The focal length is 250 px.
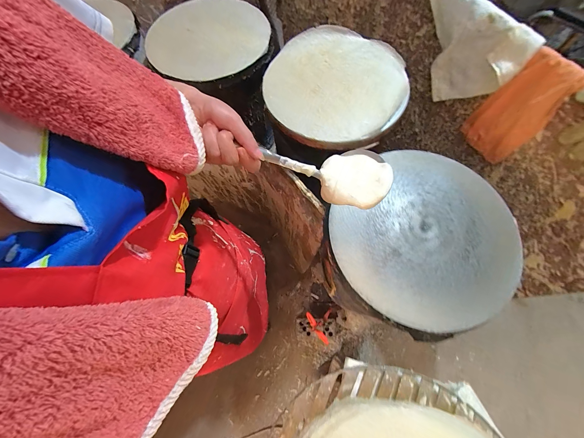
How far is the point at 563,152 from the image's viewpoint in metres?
0.538

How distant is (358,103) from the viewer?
0.621 metres

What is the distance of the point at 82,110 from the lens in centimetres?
17.5

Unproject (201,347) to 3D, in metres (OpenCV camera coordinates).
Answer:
(-0.071, 0.101, 0.194)

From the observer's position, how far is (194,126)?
0.275 meters

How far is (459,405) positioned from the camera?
440 mm

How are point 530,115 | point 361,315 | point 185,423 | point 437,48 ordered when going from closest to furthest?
point 530,115 < point 437,48 < point 361,315 < point 185,423

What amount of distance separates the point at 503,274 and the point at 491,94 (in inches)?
17.39

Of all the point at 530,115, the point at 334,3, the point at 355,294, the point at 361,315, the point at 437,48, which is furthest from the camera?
the point at 334,3

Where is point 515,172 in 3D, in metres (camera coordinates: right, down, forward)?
(0.577, -0.121, 0.638)

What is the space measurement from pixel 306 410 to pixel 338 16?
1341 millimetres

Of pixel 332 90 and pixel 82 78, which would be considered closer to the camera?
pixel 82 78

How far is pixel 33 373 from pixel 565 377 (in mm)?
1919

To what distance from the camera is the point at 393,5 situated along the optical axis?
2.491 ft

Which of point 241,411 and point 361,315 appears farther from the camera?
point 241,411

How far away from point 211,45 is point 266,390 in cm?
141.3

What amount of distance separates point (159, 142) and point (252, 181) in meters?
0.793

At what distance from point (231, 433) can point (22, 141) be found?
4.589 feet

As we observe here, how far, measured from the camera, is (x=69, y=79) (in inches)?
6.49

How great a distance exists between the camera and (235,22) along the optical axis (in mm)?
771

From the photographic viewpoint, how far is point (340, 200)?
378mm

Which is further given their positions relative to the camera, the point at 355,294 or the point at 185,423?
the point at 185,423

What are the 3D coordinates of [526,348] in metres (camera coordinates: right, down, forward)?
(1.191, 0.658, 1.257)
